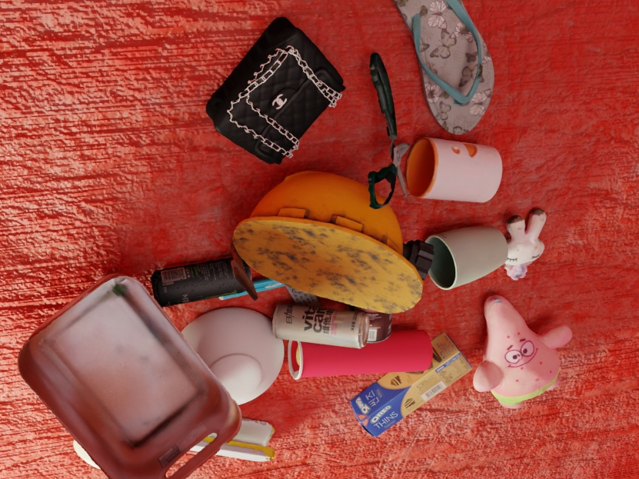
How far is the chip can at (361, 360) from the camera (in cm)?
111.7
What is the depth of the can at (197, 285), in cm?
99.0
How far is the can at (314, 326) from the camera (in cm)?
104.1
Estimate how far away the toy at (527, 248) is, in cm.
110.1
